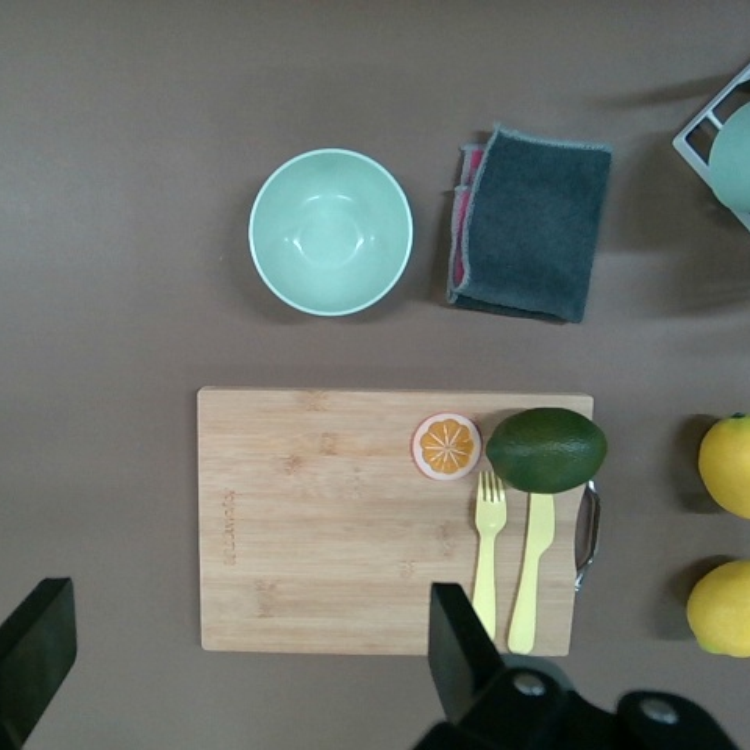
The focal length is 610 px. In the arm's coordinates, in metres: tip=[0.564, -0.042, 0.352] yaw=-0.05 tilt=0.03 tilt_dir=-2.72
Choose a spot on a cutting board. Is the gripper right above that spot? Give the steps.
Cutting board: pixel (327, 535)
Going straight down, the gripper lands at: (290, 396)
Gap right in the picture ≈ 0.030 m
Gap up in the picture ≈ -0.121 m
Picture right, in the arm's axes = (cos(yaw), sin(yaw)) = (cos(-0.05), sin(-0.05)) = (0.999, -0.050)
Picture up, in the arm's axes = (-sin(yaw), cos(yaw)) = (0.050, 0.999)
Move = gap right · picture right + gap up · picture up = 0.030 · (0.999, -0.050) + (-0.121) · (0.050, 0.999) = (0.024, -0.122) m
Goal = tip + move = (0.564, -0.042) + (0.024, -0.122) = (0.588, -0.164) m
Distance to move = √(0.024² + (-0.122)²) = 0.124 m
Lined up (within 0.02 m)? 0.124 ≥ 0.02, so no
